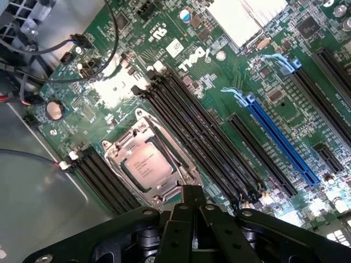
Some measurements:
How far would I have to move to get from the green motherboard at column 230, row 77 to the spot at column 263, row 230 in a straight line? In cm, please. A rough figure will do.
13 cm
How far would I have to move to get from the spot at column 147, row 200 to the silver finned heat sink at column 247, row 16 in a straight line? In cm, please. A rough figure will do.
20 cm
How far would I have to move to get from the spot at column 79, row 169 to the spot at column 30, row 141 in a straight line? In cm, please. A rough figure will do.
6 cm
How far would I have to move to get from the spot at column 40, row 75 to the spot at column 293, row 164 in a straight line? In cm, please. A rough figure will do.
29 cm
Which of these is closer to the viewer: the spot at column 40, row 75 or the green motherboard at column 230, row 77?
the green motherboard at column 230, row 77
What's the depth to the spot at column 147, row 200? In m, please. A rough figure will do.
0.24 m
